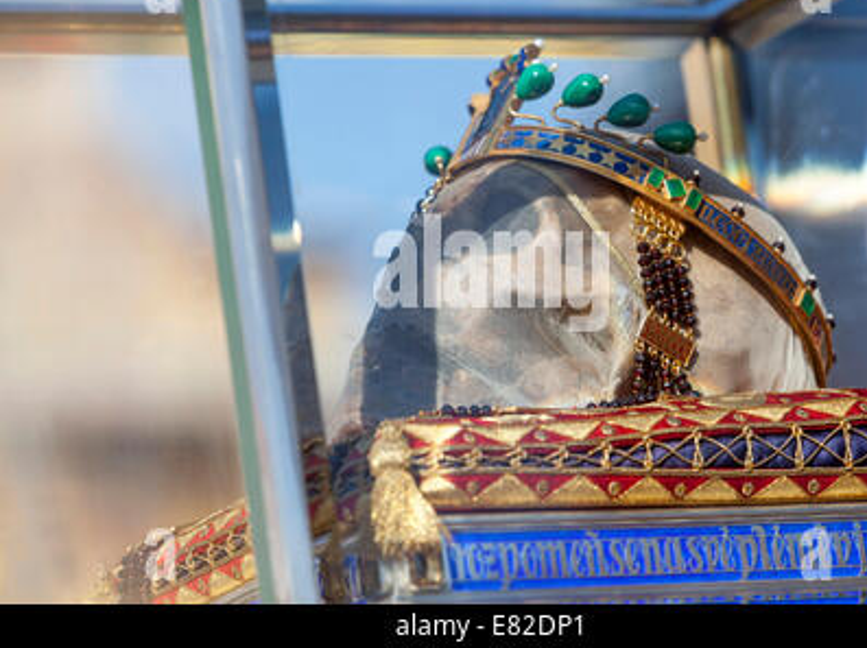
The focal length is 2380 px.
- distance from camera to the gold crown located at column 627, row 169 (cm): 109.9
